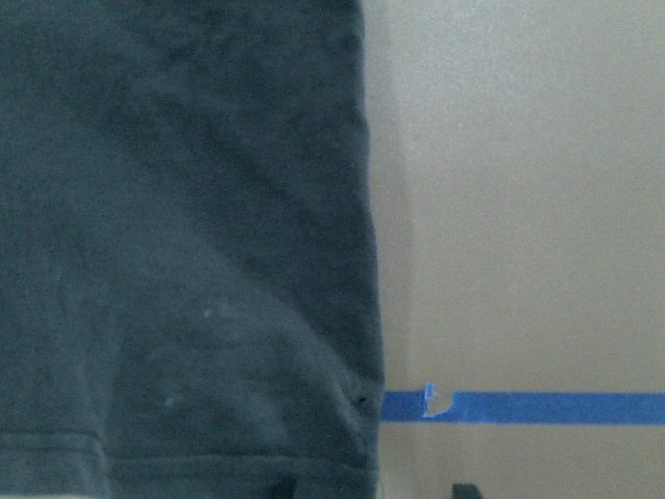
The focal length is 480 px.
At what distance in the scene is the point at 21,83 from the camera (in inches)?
7.41

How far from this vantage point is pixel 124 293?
16.0 centimetres

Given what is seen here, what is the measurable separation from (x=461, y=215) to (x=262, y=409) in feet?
0.304

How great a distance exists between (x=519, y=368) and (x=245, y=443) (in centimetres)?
9.0

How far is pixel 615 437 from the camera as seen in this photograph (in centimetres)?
15.0

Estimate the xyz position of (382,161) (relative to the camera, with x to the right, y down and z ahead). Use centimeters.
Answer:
(1.8, -3.1, 17.4)

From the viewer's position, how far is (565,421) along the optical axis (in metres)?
0.152

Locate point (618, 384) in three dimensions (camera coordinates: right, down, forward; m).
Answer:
(0.091, 0.043, 0.153)

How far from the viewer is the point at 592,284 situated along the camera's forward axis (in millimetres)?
160

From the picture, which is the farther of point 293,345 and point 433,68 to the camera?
point 433,68

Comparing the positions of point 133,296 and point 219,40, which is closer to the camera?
point 133,296

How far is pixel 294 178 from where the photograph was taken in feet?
0.559

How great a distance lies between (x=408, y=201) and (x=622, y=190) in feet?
0.240

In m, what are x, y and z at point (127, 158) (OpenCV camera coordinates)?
(-0.076, -0.033, 0.177)

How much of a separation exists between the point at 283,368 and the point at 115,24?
0.151 meters

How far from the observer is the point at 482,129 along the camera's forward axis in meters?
0.174

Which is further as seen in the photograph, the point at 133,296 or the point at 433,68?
the point at 433,68

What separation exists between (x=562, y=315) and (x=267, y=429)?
0.335 feet

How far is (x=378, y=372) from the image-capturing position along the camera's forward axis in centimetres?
15.3

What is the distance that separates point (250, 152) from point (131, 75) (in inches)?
2.33

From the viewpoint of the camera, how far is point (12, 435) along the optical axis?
16.3 cm
